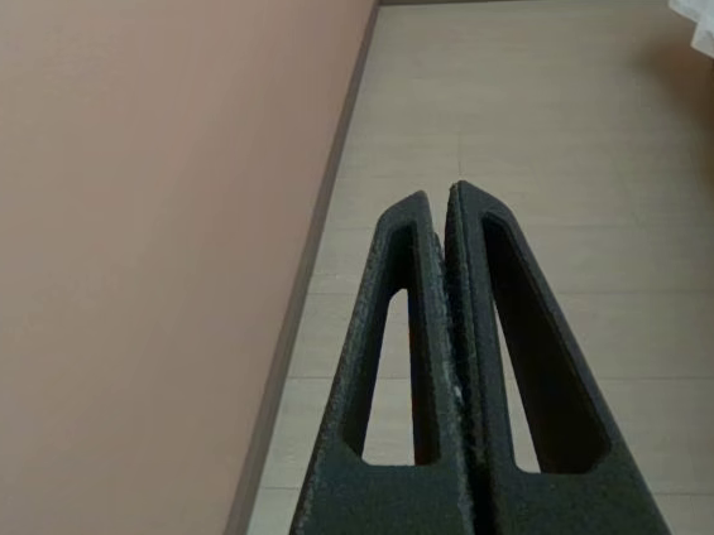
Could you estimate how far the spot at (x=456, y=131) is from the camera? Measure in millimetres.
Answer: The spot at (x=456, y=131) sits about 1835 mm away.
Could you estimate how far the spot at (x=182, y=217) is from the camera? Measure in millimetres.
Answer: The spot at (x=182, y=217) sits about 799 mm away.
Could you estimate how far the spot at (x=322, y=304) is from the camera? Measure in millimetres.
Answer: The spot at (x=322, y=304) sits about 1320 mm away.
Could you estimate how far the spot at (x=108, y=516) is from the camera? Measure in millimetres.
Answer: The spot at (x=108, y=516) sits about 630 mm away.
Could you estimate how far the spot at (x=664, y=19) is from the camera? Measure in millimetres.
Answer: The spot at (x=664, y=19) sits about 2339 mm away.
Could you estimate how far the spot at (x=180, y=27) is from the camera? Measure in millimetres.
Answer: The spot at (x=180, y=27) sits about 797 mm away.
